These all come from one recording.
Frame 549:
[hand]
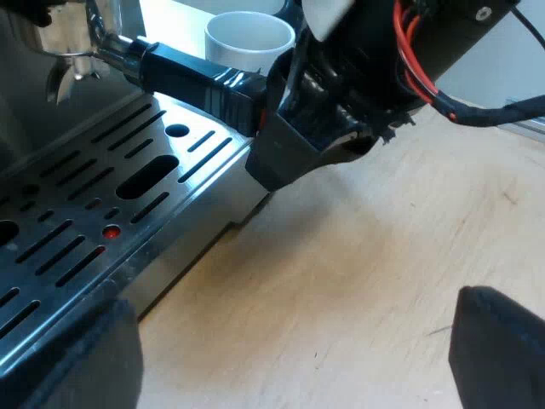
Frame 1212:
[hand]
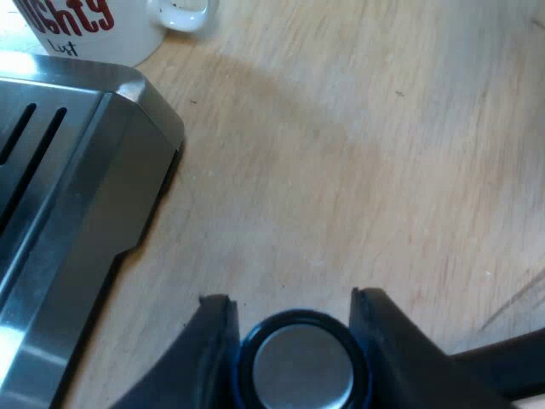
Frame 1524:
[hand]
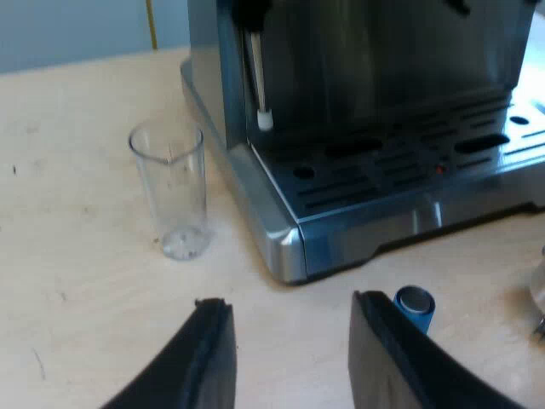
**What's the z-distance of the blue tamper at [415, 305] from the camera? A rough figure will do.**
13 inches

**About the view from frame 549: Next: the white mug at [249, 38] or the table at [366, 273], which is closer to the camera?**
The table

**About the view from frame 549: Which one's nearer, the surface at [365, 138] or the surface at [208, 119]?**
The surface at [365, 138]

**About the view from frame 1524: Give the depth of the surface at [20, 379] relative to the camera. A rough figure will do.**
14 inches

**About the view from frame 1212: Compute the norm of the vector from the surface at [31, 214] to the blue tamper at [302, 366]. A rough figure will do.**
6 inches

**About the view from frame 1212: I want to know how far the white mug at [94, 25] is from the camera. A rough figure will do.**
11 inches

